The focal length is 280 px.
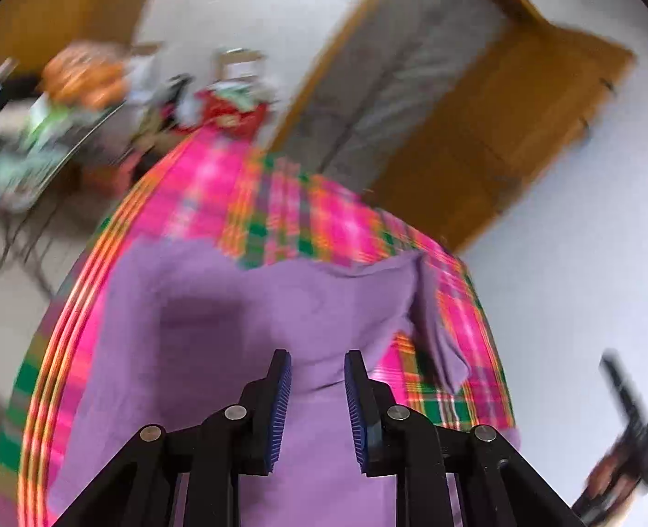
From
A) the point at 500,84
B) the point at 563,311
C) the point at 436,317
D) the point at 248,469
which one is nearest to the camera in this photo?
the point at 248,469

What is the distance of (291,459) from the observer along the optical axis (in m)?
0.209

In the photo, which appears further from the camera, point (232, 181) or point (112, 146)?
point (112, 146)

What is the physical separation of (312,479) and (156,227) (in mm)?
323

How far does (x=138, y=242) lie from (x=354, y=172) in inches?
75.35

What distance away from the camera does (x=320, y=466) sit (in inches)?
8.41

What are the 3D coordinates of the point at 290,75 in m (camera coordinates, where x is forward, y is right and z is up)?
(1.200, -0.164, 0.944)

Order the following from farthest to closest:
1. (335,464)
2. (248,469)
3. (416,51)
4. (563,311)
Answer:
(416,51), (563,311), (335,464), (248,469)

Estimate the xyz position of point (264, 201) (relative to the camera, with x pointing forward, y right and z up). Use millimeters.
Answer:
(439, -95, 99)

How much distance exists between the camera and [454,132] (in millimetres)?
1350

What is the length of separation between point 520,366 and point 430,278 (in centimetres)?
93.1

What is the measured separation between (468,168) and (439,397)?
117.3 centimetres

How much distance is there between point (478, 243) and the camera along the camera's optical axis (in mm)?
1317

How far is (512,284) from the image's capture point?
1074 millimetres

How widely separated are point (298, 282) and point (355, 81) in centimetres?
162.5

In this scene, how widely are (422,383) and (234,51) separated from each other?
1445mm

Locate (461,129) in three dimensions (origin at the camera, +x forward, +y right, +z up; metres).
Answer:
(1.304, 0.746, 0.741)

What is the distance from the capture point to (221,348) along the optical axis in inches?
9.42

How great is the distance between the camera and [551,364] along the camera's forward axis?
0.793 m

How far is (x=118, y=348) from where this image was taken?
18.3 cm

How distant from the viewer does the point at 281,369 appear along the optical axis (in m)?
0.100

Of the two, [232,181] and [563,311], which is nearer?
[232,181]

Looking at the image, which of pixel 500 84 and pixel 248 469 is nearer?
pixel 248 469
